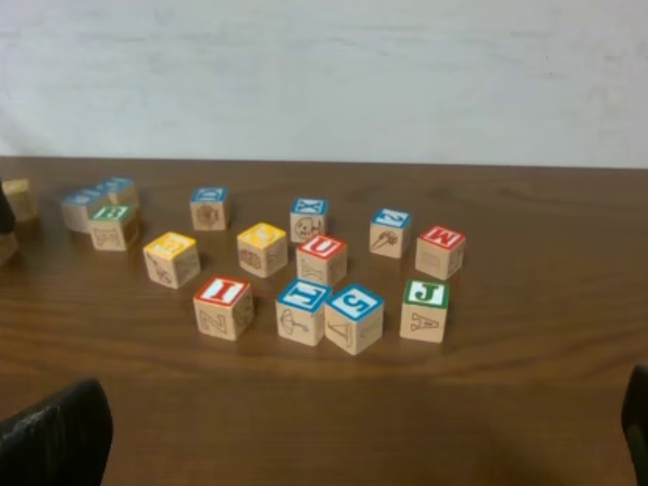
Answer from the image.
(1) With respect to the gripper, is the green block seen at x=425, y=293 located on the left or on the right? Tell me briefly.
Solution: I'm going with right.
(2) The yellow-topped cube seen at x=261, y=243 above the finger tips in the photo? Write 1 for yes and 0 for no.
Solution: 1.
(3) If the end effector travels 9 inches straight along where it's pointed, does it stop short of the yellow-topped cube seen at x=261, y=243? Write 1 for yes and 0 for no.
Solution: 1
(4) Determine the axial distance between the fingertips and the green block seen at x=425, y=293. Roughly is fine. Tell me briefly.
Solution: Roughly 9 inches ahead of the tips.
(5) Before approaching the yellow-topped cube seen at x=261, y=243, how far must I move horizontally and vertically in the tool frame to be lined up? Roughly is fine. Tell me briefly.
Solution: Go 3 inches to the left and 4 inches down.
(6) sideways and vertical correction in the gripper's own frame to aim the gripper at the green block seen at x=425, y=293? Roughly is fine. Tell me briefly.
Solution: Shift 2 inches to the right and 4 inches down.
